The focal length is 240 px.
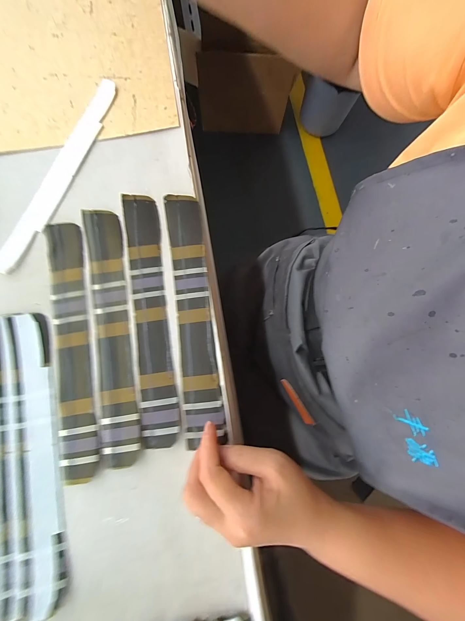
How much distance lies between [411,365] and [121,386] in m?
0.25

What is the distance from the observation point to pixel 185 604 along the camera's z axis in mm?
209

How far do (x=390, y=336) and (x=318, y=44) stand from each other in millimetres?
270

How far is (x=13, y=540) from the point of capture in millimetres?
215

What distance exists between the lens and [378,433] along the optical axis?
19.0 centimetres

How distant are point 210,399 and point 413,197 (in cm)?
23.0

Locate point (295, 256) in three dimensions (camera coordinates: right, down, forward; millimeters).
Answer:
(90, -77, 350)

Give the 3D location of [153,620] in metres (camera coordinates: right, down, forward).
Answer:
(-0.067, 0.261, 0.205)

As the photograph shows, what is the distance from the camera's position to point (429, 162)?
0.503 ft

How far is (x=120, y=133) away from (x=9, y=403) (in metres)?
0.32

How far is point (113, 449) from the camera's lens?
0.23 m

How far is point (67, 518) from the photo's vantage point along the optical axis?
22.2 centimetres

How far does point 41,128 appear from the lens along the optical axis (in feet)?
0.96

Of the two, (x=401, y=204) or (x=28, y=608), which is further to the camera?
(x=28, y=608)

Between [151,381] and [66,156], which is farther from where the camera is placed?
[66,156]

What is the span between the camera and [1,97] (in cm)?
29.9

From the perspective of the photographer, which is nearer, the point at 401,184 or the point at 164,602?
the point at 401,184

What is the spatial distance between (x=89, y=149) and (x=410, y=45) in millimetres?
317

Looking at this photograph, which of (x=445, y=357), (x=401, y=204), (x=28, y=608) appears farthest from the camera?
(x=28, y=608)

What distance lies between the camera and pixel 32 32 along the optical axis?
0.32 meters

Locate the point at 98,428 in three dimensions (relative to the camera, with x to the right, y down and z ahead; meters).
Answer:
(-0.129, 0.113, 0.234)

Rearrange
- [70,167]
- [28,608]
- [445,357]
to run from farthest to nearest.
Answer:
[70,167] > [28,608] > [445,357]

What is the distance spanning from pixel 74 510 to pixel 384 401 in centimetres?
28.6
